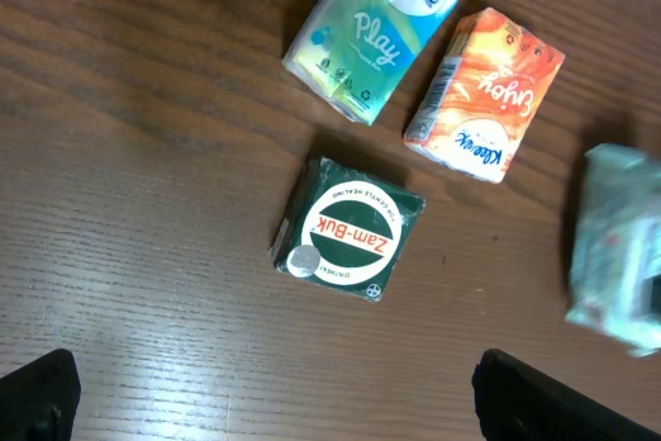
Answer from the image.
<question>Taking the teal Play tissue pack at 364,37 as the reference point, is the orange pack at 499,69 to the right or to the left in the picture? Answer in JSON.</question>
<answer>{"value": "right"}</answer>
<question>Out of reach or not: with a 60 mm straight-line reach from the fingertips, is the green pack at 352,214 out of reach? Answer in JSON.</question>
<answer>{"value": true}</answer>
<question>To bring the orange pack at 499,69 over to the green pack at 352,214, does the robot need to move it down or up in the image? Answer in JSON.</question>
<answer>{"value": "down"}</answer>
<question>Answer down or up: on screen, which way is the green pack at 352,214 from the teal Play tissue pack at 364,37? Answer in JSON.</question>
<answer>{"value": "down"}</answer>
